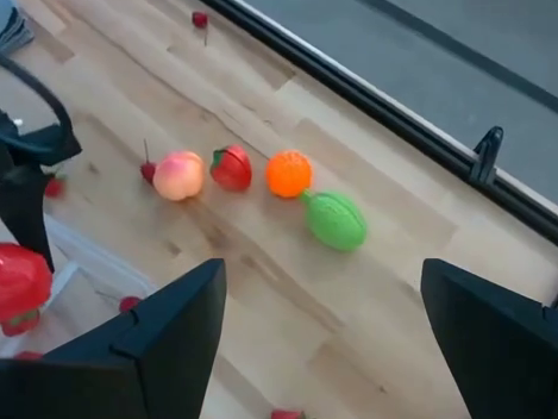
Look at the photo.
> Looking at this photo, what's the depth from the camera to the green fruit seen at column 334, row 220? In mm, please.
About 384 millimeters.
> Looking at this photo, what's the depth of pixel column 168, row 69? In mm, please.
About 523 millimeters.
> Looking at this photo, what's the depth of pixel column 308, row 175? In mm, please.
About 420 millimeters.
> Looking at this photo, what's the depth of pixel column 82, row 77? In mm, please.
About 522 millimeters.
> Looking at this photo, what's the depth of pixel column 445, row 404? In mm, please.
About 349 millimeters.
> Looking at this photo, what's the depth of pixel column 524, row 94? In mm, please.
About 1633 millimeters.
